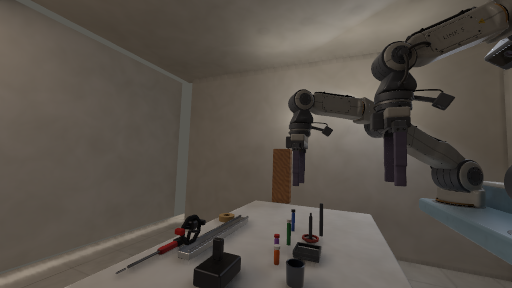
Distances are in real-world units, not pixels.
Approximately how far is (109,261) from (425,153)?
116.66 inches

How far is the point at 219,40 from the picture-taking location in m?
2.634

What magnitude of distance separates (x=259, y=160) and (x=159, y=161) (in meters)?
1.856

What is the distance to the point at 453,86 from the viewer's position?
8.000 ft

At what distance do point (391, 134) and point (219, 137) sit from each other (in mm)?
3334

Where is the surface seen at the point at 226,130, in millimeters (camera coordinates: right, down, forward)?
(-524, -240, 3606)

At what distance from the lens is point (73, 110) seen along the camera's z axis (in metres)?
2.505

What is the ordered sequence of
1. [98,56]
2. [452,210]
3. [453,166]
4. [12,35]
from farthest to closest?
[98,56] > [12,35] > [453,166] > [452,210]

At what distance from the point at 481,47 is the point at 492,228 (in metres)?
3.157

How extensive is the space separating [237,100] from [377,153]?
2.305 m

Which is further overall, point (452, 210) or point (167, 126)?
point (167, 126)

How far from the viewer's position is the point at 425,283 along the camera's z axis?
2.035m

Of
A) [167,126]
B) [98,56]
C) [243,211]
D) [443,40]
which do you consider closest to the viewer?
[443,40]

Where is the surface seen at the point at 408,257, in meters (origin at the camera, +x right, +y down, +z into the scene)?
(1.857, 1.382, 2.471)

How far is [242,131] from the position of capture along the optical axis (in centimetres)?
348.2

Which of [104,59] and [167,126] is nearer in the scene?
[104,59]

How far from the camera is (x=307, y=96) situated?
602 mm

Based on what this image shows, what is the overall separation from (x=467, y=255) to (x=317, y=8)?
3.144m

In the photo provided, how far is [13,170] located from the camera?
204.8 cm

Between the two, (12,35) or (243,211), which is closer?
(243,211)

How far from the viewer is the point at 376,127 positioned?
0.420 meters

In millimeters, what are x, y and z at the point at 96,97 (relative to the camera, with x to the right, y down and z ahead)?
(-2154, -628, 2740)

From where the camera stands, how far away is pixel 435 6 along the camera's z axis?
1942mm
